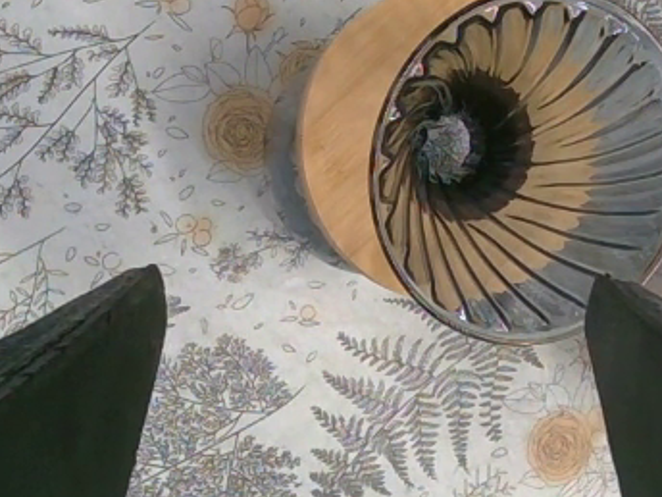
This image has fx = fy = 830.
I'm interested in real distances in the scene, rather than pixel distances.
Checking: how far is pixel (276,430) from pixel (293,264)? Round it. 8 centimetres.
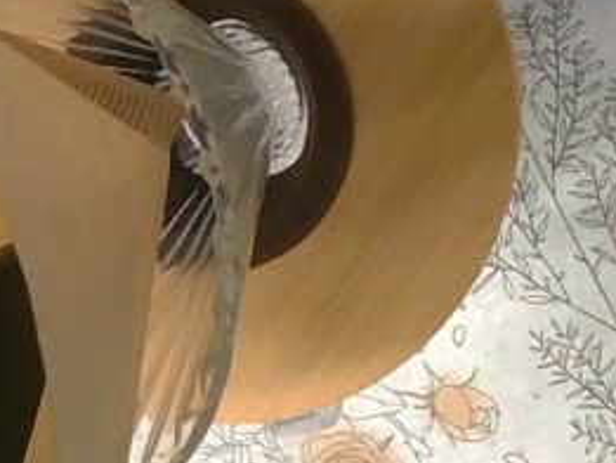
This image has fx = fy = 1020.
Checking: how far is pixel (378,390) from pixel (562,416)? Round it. 5 centimetres.
